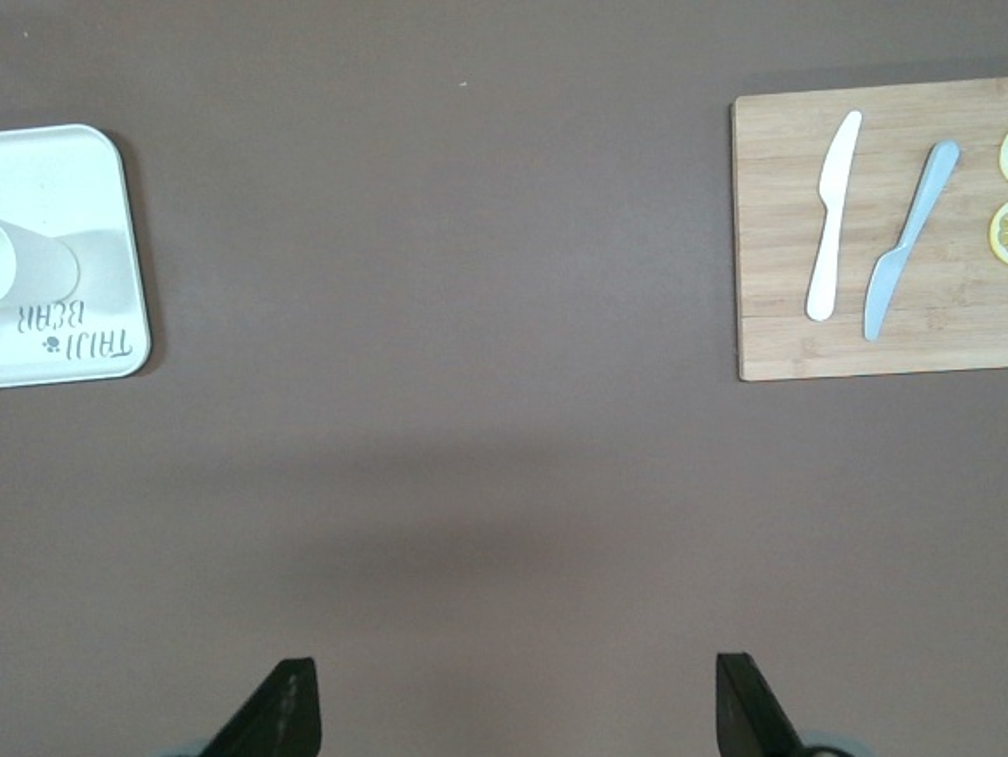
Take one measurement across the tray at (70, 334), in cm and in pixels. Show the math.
Physical size ≈ 22.3 cm
Edge pixels: (74, 126), (74, 379)
Apparent size = 379 - 126 = 253 px
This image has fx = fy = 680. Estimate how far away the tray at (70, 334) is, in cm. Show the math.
Distance = focal length * physical size / apparent size = 680 * 22.3 / 253 = 59.9 cm
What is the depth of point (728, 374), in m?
0.599
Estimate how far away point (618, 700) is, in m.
0.639
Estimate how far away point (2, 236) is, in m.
0.541
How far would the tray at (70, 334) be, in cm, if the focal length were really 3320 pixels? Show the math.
Distance = focal length * physical size / apparent size = 3320 * 22.3 / 253 = 292.6 cm
